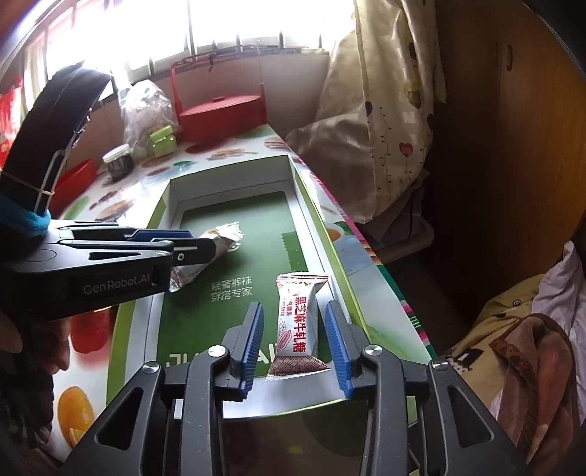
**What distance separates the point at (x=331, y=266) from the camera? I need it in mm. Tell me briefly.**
From where the picture was taken, the point at (x=331, y=266) is about 143 mm away.

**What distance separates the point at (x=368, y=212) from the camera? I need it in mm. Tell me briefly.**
From where the picture was taken, the point at (x=368, y=212) is about 551 mm away.

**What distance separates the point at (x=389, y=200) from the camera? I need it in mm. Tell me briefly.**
From where the picture was taken, the point at (x=389, y=200) is about 526 mm away.

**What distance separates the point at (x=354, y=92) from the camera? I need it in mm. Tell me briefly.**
From where the picture was taken, the point at (x=354, y=92) is about 560 mm away.

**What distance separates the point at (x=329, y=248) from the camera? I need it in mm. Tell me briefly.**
From where the picture was taken, the point at (x=329, y=248) is about 143 mm away.

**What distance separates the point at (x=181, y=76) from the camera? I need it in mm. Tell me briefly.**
From where the picture was taken, the point at (x=181, y=76) is about 457 mm away.

